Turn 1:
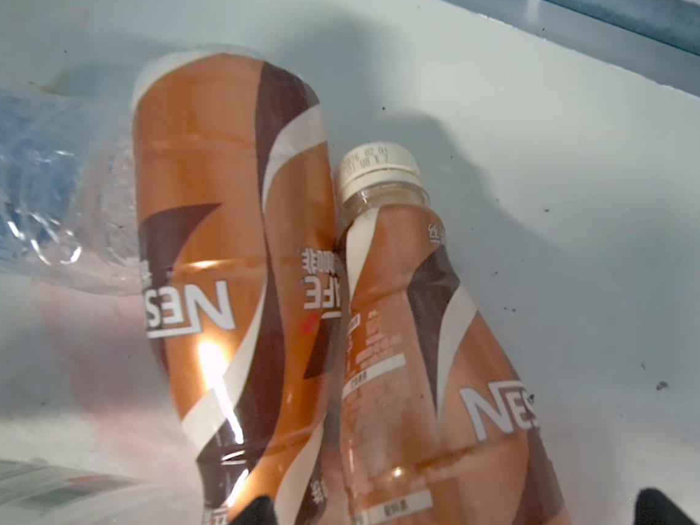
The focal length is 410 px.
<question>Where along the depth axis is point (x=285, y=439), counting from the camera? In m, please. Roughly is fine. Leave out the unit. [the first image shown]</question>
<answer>0.13</answer>
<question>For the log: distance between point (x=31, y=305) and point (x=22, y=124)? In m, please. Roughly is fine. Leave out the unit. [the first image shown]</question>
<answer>0.08</answer>
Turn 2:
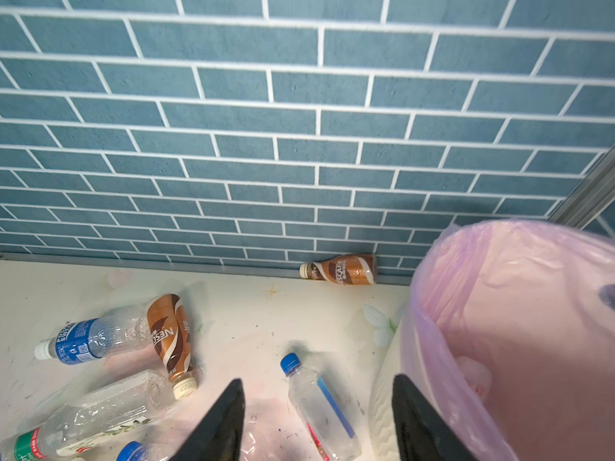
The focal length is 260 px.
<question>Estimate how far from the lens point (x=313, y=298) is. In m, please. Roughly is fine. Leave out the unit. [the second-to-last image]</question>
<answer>0.13</answer>
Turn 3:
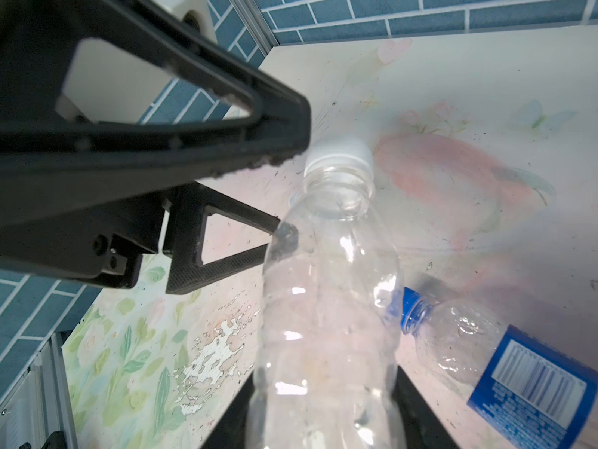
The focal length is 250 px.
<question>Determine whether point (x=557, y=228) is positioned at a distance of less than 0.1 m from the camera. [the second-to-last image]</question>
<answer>No.</answer>
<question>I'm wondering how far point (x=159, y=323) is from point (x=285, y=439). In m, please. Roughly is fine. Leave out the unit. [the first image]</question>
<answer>0.05</answer>
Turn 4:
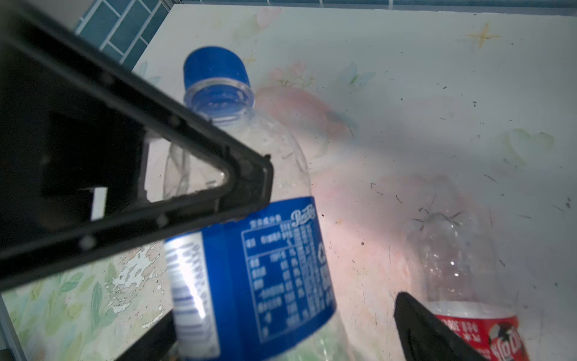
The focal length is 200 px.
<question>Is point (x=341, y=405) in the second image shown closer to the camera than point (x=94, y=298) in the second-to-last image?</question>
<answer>Yes.</answer>
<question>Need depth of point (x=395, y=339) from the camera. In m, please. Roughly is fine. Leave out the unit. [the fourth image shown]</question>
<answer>0.19</answer>
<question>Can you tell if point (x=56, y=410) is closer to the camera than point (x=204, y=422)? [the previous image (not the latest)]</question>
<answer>No.</answer>
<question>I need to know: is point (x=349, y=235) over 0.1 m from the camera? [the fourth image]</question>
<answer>Yes.</answer>
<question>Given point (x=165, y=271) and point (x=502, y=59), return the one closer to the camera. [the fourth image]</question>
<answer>point (x=502, y=59)</answer>
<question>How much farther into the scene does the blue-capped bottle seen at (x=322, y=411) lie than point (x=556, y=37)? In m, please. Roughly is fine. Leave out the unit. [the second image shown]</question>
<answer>0.10</answer>
